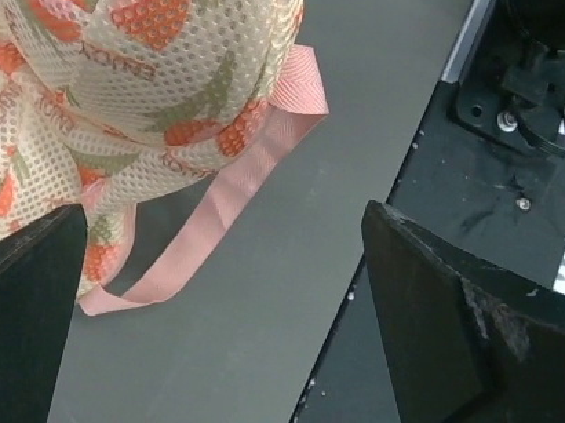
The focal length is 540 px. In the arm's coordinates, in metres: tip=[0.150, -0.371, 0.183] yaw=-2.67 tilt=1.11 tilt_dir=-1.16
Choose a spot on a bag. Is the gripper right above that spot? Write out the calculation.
Bag: pixel (70, 29)
Going straight down, the gripper lands at: (189, 249)
Offset right in the image: about -0.042 m
Offset up in the image: about 0.048 m
Image right, in the arm's axes = (cos(yaw), sin(yaw)) = (cos(-2.67), sin(-2.67)) = (-0.891, -0.454)
Image up, in the arm's axes = (-sin(yaw), cos(yaw)) = (0.454, -0.891)
Move = offset right * image right + offset up * image up = -0.042 * (-0.891, -0.454) + 0.048 * (0.454, -0.891) = (0.059, -0.024) m
New position = tip + move = (0.150, -0.371) + (0.059, -0.024) = (0.209, -0.395) m
Length of the move = sqrt(0.059^2 + (-0.024)^2) = 0.064 m
Lined up (within 0.02 m)? 0.064 >= 0.02, so no
